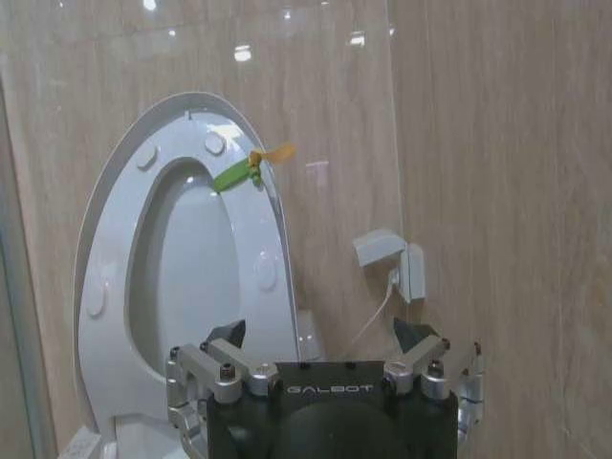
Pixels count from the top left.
Of the point at <175, 239> and the point at <115, 40>, the one nearer the lens is the point at <175, 239>.
Along the camera's viewing axis, the point at <429, 300> is 72 cm out.
Depth comparison of the point at <262, 249> and the point at <342, 161>: the farther is the point at <342, 161>.
Taking depth into account, the point at <177, 185> and the point at <157, 69> are 40 cm apart.
The depth at the point at <157, 69> is 85 cm.
